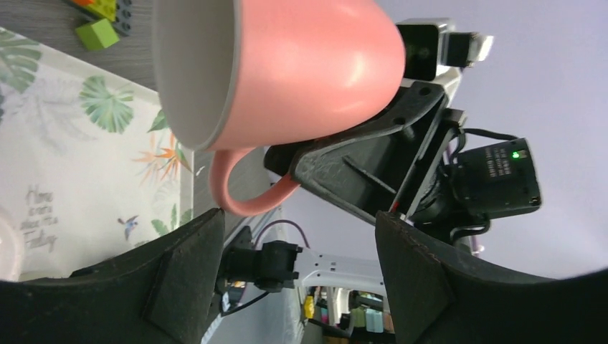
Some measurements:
If they were matching objects, which would take up more pixels in this wrist-camera shot, the mug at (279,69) or the handle?
the mug
Cutting the print down the middle and keeping only the left piece, would you still have most of the tray at (95,171)?
yes
